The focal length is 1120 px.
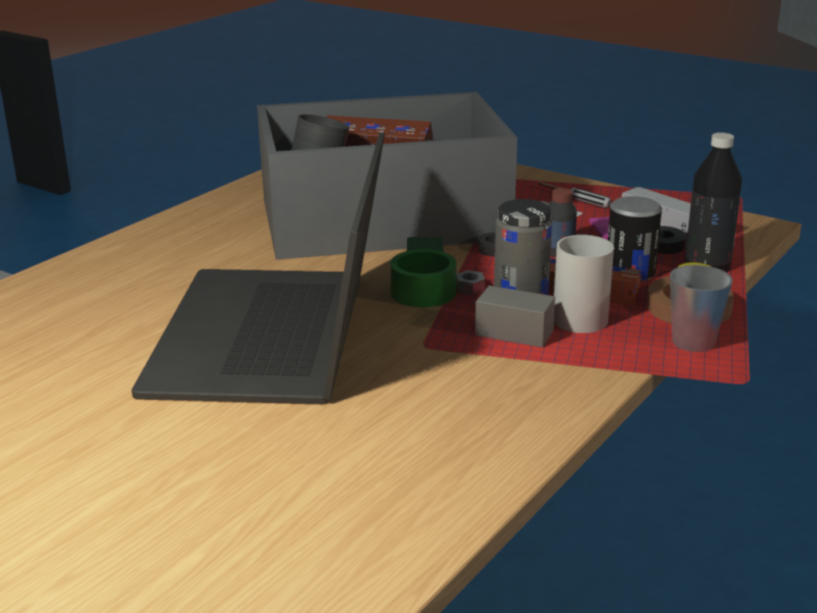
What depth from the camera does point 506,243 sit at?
4.917ft

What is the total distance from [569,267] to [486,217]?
31.9 cm

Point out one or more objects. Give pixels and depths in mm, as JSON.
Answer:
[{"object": "bottle", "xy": [714, 207], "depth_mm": 1612}]

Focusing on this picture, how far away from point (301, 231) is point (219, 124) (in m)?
3.530

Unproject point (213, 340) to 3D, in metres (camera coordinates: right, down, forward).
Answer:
(-0.256, 0.045, 1.467)

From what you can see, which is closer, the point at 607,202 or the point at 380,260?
the point at 380,260

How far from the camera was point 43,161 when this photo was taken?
4282mm

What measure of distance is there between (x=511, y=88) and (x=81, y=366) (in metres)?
4.427

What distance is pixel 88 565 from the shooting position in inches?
42.60

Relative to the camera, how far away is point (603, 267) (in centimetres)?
146.4

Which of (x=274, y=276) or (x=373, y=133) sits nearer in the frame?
(x=274, y=276)

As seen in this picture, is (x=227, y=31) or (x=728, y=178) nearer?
(x=728, y=178)

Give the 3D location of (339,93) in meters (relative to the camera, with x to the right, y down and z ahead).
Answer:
(-0.342, -1.055, 5.536)

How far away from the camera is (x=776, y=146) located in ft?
15.576

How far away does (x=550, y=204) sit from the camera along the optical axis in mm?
1703

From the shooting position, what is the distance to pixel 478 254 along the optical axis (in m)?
1.736

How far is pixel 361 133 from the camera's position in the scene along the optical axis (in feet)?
5.963

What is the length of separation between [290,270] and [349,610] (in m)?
0.728
